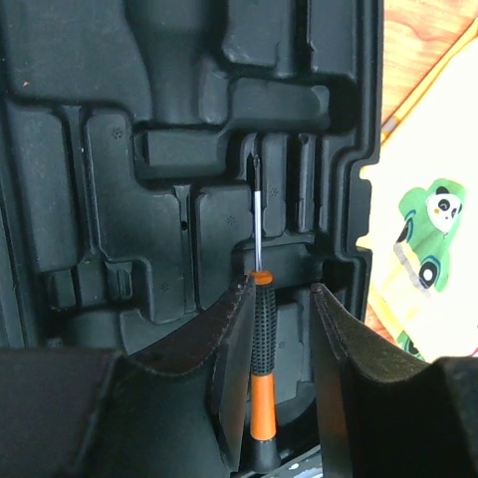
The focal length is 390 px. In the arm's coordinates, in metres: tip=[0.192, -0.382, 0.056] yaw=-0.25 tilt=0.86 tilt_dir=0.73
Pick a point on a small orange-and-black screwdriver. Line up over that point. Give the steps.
Small orange-and-black screwdriver: at (262, 368)
Going straight down, the gripper lands at: (259, 279)
Gap right in the image ≈ 0.001 m
Gap up in the image ≈ -0.041 m
Image right, in the arm's axes = (cos(yaw), sin(yaw)) = (cos(-0.25), sin(-0.25)) = (0.969, -0.247)
Image up, in the arm's axes = (-sin(yaw), cos(yaw)) = (0.247, 0.969)
Move = gap right · image right + gap up · image up = 0.001 · (0.969, -0.247) + (-0.041) · (0.247, 0.969) = (-0.009, -0.040) m
Target = tip + move = (0.192, -0.382) + (-0.009, -0.040) = (0.183, -0.422) m
Distance to move = √((-0.009)² + (-0.040)²) = 0.041 m
Lined up to begin with (within 0.02 m)? 0.041 ≥ 0.02, so no
